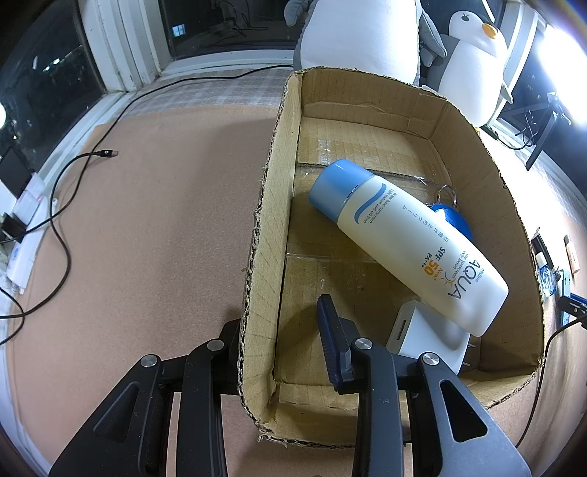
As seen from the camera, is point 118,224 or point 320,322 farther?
point 118,224

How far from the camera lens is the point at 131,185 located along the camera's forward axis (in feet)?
0.600

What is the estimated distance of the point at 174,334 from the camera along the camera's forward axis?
0.416 ft

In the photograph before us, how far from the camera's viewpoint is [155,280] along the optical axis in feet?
0.468

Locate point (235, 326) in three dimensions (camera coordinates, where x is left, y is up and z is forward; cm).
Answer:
(2.3, -3.5, 8.9)

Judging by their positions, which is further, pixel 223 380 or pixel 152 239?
pixel 152 239

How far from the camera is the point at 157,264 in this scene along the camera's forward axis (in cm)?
14.8

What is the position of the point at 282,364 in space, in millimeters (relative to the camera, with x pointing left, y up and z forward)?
(4, -68, 116)

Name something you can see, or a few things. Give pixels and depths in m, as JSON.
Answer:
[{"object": "cardboard box", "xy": [257, 257], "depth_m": 0.085}]

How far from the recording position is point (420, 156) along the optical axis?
0.193m

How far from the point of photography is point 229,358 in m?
0.074

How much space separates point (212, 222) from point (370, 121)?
194 millimetres

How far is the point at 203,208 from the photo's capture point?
0.554 feet

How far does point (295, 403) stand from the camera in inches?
3.81

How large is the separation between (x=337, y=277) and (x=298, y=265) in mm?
26

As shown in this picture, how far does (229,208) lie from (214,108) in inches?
6.69

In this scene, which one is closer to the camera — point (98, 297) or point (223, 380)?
point (223, 380)

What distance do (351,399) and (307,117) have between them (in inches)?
9.77
